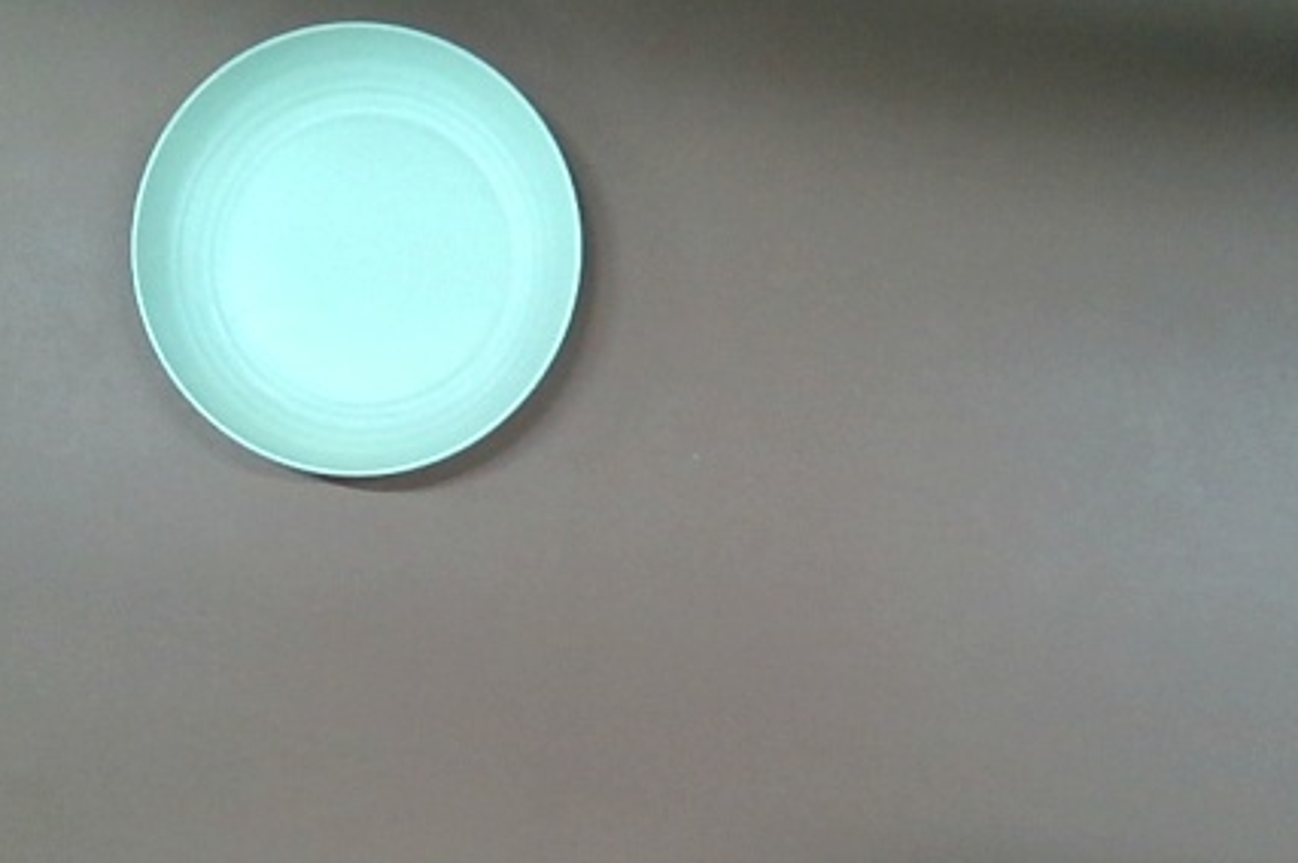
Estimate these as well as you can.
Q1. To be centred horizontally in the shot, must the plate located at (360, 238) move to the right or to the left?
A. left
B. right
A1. B. right

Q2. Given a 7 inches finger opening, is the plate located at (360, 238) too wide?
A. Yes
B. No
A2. A. Yes

